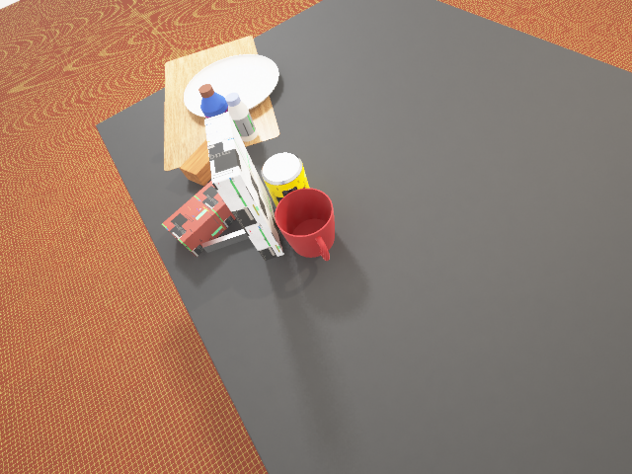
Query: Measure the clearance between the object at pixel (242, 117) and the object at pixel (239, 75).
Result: Roughly 4.2 centimetres
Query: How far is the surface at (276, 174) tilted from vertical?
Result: Roughly 90°
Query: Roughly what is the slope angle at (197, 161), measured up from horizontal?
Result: Roughly 0°
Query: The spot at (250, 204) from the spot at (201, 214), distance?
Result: Roughly 19.0 centimetres
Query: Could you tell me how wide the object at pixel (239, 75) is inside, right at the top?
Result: Roughly 26.3 centimetres
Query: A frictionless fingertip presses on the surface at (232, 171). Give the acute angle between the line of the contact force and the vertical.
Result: Roughly 1°
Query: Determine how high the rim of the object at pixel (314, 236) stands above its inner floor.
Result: Roughly 8.3 centimetres
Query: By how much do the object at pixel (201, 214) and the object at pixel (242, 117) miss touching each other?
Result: Roughly 15.7 centimetres
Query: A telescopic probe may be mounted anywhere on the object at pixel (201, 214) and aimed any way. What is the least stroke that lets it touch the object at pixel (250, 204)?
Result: Roughly 1.6 centimetres
